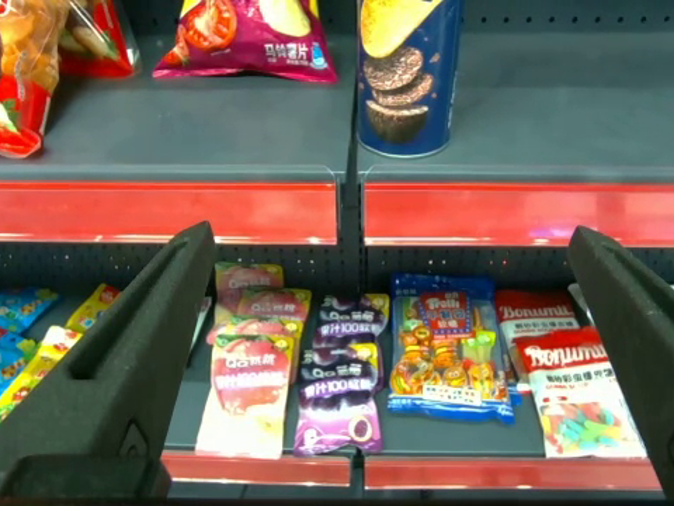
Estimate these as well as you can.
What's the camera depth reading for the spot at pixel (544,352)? 24.4 inches
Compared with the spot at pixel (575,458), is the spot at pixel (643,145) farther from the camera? no
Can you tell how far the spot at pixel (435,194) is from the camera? 11.4 inches
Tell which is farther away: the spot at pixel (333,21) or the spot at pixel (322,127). the spot at pixel (333,21)
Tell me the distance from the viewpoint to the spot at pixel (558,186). 11.3 inches
